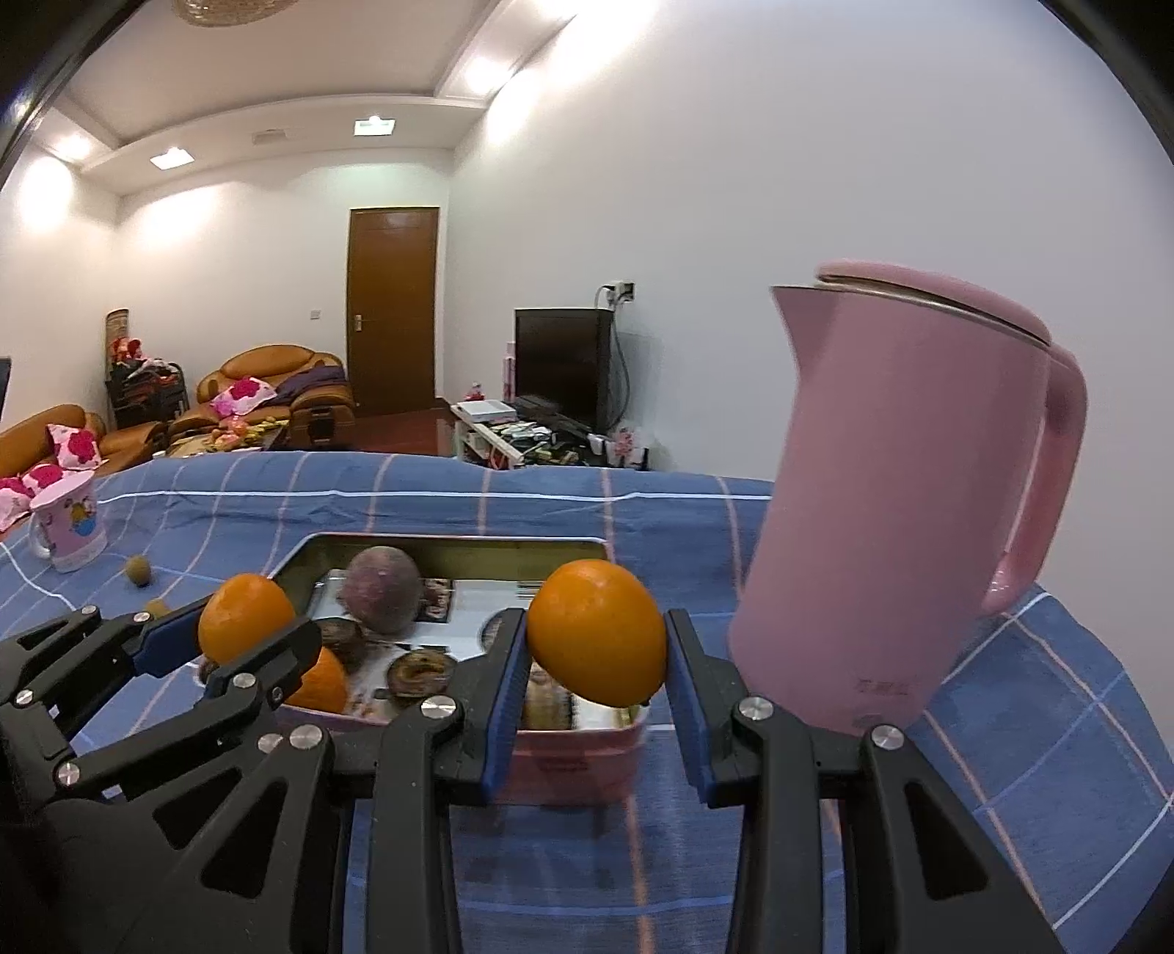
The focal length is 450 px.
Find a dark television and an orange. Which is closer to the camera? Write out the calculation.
Dark television: pixel (560, 346), depth ≈ 173.2 cm
Orange: pixel (593, 621), depth ≈ 10.3 cm
Compare the depths: 10.3 < 173.2
Closer to the camera: orange
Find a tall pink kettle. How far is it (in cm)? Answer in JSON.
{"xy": [935, 389], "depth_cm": 12.0}
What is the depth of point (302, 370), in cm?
311.6
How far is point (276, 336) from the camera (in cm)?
319.6
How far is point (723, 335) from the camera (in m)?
1.209
